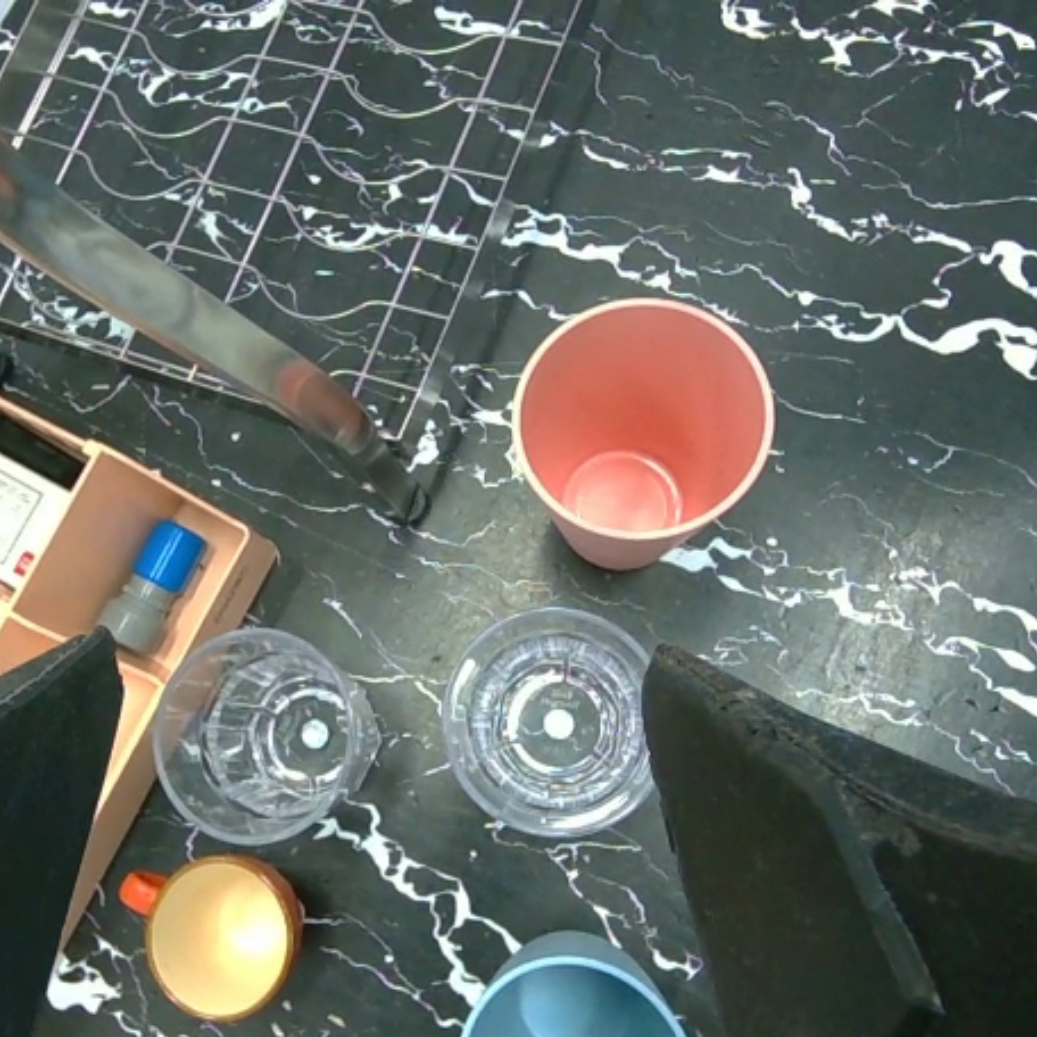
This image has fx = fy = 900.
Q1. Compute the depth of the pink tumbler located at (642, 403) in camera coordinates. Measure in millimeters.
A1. About 378 millimeters from the camera.

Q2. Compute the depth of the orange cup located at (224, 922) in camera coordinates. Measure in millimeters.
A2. About 374 millimeters from the camera.

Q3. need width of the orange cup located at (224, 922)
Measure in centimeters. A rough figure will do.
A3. That'd be about 7 centimeters.

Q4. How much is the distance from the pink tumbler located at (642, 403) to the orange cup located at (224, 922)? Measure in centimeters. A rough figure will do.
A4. Around 28 centimeters, point to point.

